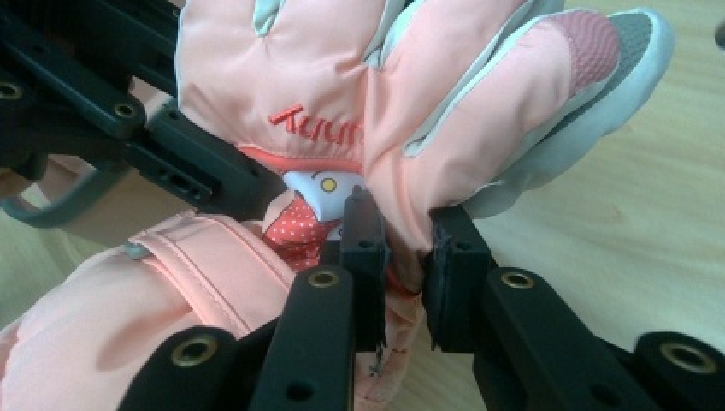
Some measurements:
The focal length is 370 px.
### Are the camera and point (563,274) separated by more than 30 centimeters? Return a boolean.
false

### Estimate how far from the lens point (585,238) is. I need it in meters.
0.210 meters from the camera.

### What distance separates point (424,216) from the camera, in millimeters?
Point (424,216) sits about 90 millimeters away.

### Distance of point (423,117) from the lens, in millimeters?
82 millimeters or so.

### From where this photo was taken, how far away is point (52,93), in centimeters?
Looks like 9.2 centimeters.

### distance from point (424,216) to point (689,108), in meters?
It's about 0.246 meters.

